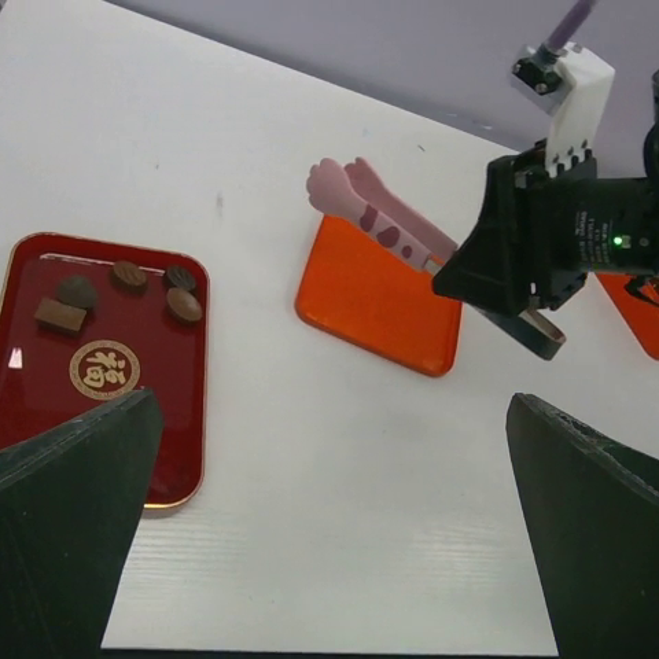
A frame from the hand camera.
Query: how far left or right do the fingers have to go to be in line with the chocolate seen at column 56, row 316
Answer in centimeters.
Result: Around 24.3 cm left.
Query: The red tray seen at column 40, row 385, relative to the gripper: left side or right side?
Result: I'd say left.
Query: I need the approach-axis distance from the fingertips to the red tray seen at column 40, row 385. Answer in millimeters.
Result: 183 mm forward.
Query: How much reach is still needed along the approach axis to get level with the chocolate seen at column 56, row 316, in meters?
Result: 0.236 m.
